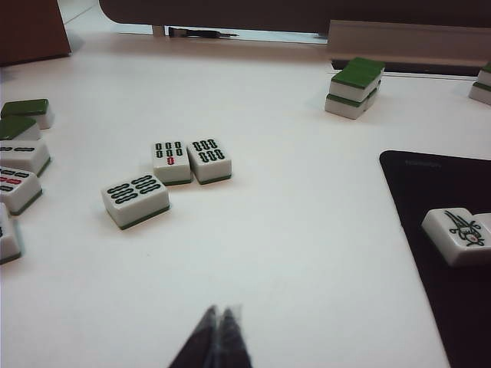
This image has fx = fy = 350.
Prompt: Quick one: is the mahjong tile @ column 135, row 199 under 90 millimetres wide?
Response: yes

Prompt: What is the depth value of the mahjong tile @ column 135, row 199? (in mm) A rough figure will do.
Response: 271

